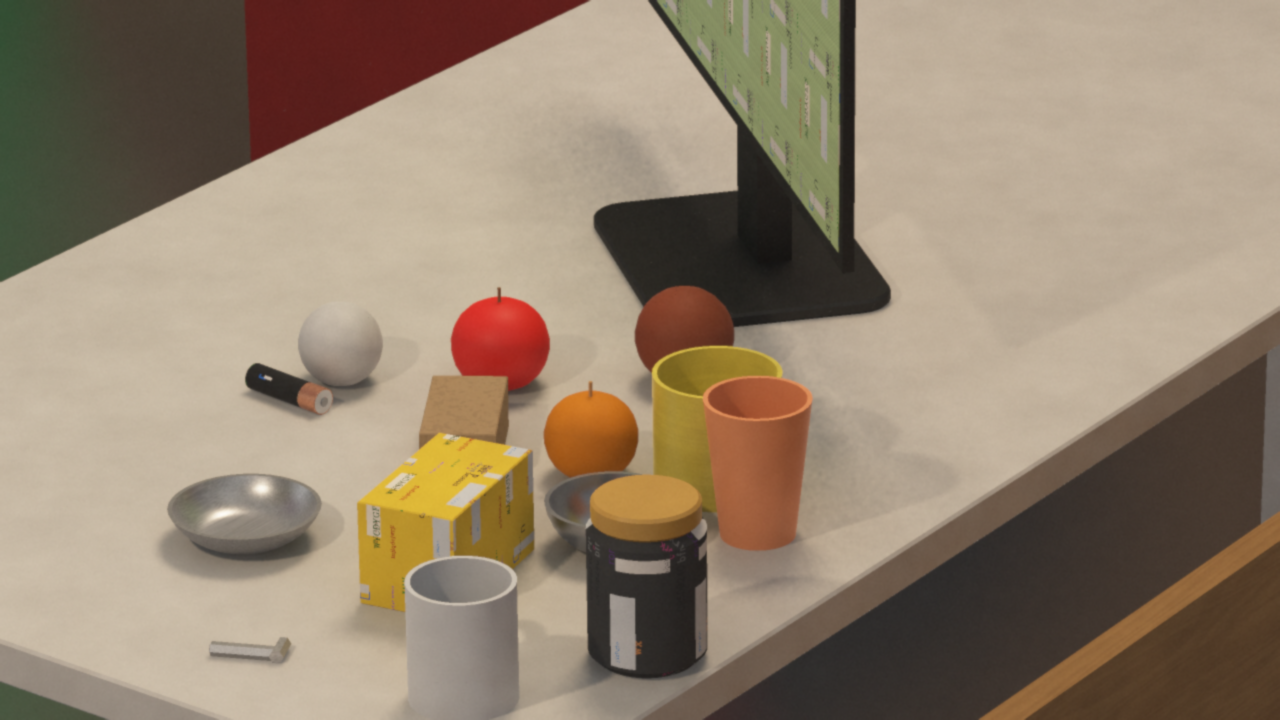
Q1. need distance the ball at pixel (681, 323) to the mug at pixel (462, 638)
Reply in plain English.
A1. In the real scene, the ball at pixel (681, 323) and the mug at pixel (462, 638) are separated by 0.5 m, point to point.

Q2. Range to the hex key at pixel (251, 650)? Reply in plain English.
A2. From the viewpoint of this photo, the hex key at pixel (251, 650) is 3.4 m away.

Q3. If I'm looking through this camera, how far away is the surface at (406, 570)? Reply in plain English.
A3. The camera sees the surface at (406, 570) at a depth of 3.5 m.

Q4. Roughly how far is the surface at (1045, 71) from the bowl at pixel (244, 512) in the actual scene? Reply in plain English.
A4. Straight-line distance, the surface at (1045, 71) to the bowl at pixel (244, 512): 1.0 m.

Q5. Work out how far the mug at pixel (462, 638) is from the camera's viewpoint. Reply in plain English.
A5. In camera coordinates, the mug at pixel (462, 638) has a depth of 3.3 m.

